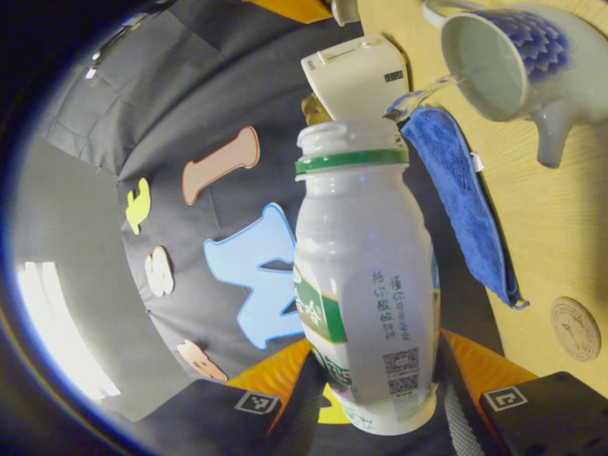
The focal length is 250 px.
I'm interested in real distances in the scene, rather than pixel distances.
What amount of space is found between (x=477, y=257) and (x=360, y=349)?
329mm

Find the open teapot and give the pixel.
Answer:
(559,79)

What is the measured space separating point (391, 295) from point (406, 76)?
42.7 cm

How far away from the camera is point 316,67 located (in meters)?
0.34

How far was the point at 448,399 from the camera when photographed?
6.7 centimetres

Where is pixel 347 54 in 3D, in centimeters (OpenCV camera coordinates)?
(4.5, -33.6, 31.6)

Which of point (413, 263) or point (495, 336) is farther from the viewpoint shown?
point (495, 336)

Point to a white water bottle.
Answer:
[366, 255]

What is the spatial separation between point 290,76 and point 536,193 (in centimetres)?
53.3

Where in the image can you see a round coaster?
(575, 329)

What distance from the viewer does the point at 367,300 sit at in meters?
0.07

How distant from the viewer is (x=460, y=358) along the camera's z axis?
81 mm

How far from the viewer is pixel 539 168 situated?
0.446 feet

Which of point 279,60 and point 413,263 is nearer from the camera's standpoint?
point 413,263

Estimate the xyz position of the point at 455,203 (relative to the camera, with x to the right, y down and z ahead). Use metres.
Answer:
(0.227, -0.044, 0.320)

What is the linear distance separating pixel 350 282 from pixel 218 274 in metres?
0.70

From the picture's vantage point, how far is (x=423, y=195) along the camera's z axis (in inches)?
19.19

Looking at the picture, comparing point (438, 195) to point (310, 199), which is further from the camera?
point (438, 195)

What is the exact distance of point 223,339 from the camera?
2.415 feet

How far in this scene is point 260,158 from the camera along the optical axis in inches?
23.80
